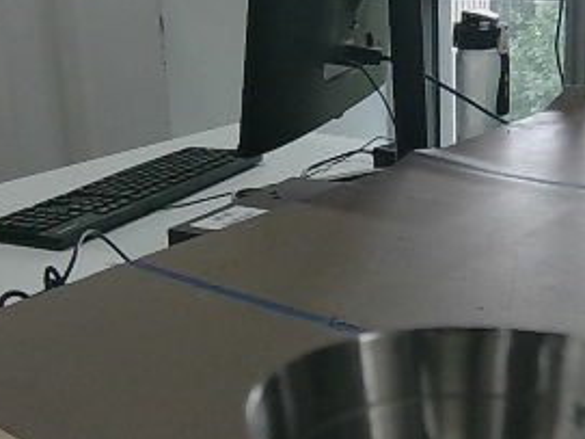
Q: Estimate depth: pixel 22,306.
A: 77.6 centimetres.
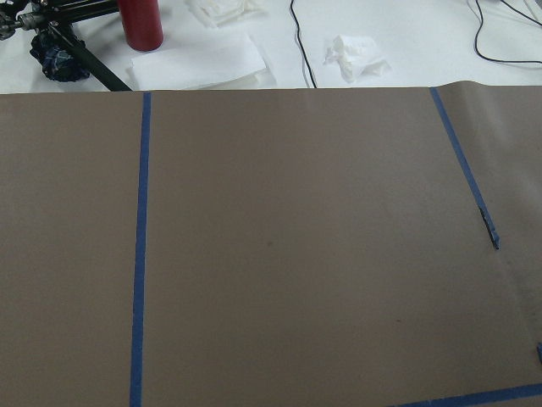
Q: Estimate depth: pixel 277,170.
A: 47.7 centimetres.
